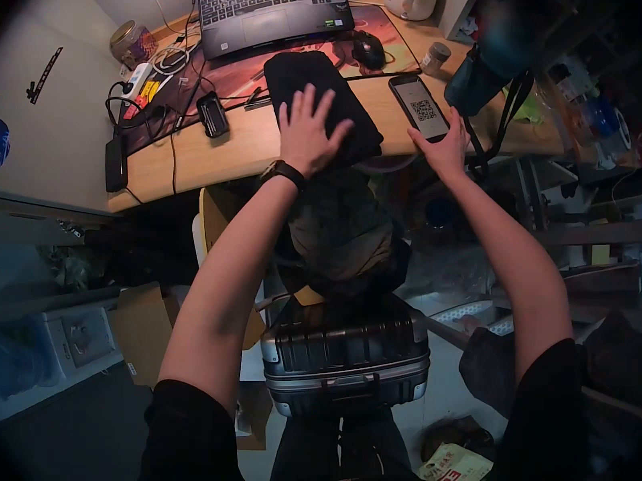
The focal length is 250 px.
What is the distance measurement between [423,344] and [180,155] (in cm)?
70.7

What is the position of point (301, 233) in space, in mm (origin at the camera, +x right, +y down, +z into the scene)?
(-45, -16, 576)

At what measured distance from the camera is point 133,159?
1.460 ft

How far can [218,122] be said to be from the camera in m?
0.437

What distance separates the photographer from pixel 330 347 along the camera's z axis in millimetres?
524

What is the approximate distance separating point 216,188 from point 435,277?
1034mm

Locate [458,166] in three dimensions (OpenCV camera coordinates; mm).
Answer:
(236, -127, 362)

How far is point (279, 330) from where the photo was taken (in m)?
0.573

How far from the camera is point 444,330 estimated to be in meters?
0.650

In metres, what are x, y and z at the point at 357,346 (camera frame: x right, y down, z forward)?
(0.083, 0.242, 0.519)

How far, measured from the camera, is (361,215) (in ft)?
1.852

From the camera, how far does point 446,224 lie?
104.7 centimetres

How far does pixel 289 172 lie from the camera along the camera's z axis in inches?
13.57

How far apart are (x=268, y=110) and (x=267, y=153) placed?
9.6cm

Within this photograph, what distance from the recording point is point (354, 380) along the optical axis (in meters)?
0.502
